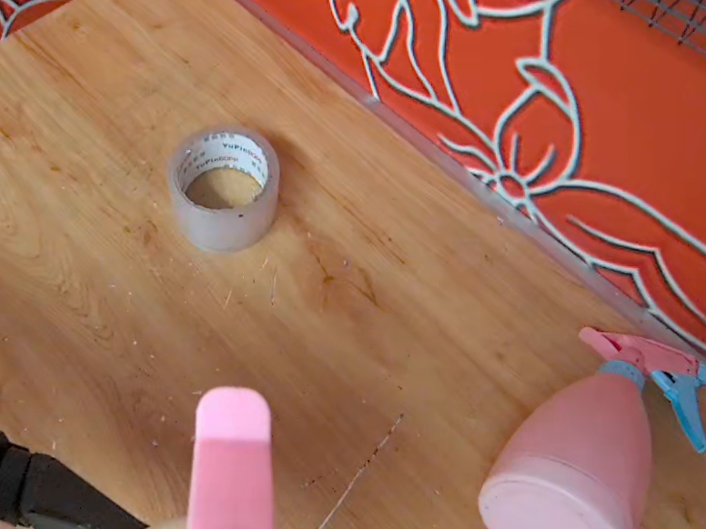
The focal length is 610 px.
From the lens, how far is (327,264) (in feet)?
1.715

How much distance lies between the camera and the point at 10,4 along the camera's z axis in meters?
0.649

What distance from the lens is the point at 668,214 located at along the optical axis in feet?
1.669

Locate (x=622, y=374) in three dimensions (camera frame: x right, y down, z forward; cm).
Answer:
(18.2, 7.4, 47.4)

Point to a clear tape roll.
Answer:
[223,187]

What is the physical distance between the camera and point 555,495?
0.370 meters

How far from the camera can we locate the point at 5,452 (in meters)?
0.209

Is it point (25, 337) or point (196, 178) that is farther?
point (196, 178)

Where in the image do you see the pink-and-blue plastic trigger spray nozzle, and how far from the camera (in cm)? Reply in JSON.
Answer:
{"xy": [652, 372], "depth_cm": 49.7}

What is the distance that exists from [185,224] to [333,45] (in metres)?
0.258

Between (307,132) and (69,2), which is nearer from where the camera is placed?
(307,132)

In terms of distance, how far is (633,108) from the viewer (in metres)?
0.483

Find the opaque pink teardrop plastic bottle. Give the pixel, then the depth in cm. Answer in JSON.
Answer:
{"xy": [570, 490], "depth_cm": 36.6}

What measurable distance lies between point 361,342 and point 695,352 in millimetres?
269

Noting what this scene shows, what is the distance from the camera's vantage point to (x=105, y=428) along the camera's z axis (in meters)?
0.422

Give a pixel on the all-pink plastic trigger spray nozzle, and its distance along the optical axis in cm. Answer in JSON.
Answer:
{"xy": [232, 490], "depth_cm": 8.7}

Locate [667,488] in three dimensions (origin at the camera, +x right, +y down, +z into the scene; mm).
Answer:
(212, 148, 472)

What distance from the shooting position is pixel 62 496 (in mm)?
209

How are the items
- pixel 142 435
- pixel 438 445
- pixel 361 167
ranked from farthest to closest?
pixel 361 167 > pixel 438 445 > pixel 142 435

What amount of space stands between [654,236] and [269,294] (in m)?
0.297

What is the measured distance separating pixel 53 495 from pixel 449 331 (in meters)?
0.353
